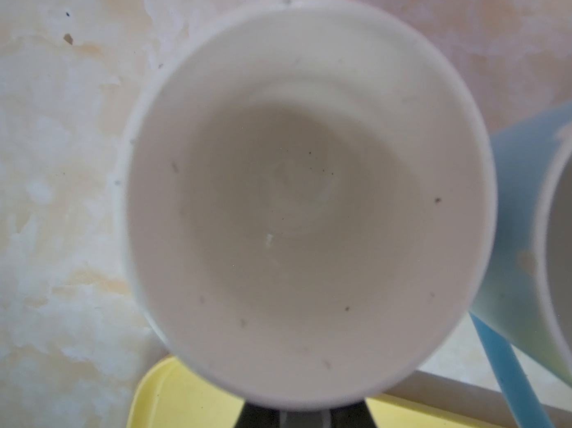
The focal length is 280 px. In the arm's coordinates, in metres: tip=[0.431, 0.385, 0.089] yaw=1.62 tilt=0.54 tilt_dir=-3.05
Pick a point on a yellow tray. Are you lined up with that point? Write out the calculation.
Yellow tray: pixel (182, 413)
Spot straight below the gripper: (306, 357)
Gap right in the picture ~ -0.074 m
Gap up in the picture ~ -0.062 m
Picture right, in the arm's axes = (cos(yaw), sin(yaw)) = (cos(1.62), sin(1.62)) = (-0.049, 0.999)
Picture up, in the arm's axes = (-sin(yaw), cos(yaw)) = (-0.999, -0.049)
Move = gap right * picture right + gap up * picture up = -0.074 * (-0.049, 0.999) + (-0.062) * (-0.999, -0.049) = (0.066, -0.071) m
New position = tip + move = (0.431, 0.385) + (0.066, -0.071) = (0.497, 0.314) m
Length of the move = sqrt(0.066**2 + (-0.071)**2) = 0.097 m
Lined up (within 0.02 m)? 0.097 >= 0.02, so no
